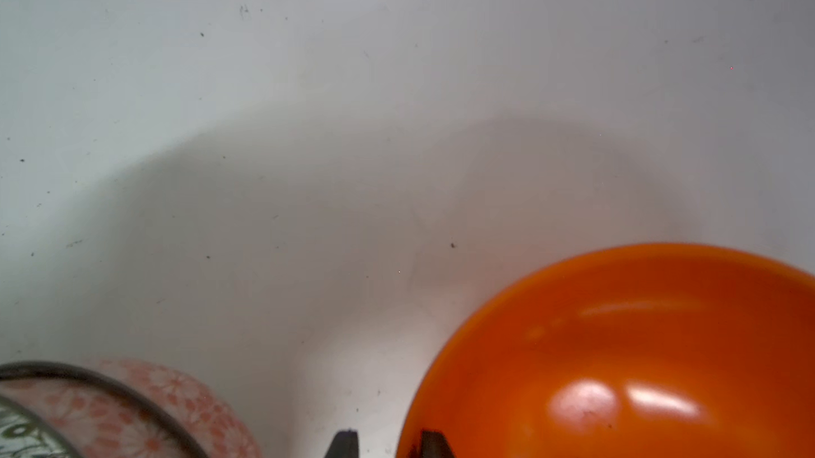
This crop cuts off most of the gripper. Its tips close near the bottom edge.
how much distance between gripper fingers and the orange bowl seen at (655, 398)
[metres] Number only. 0.075
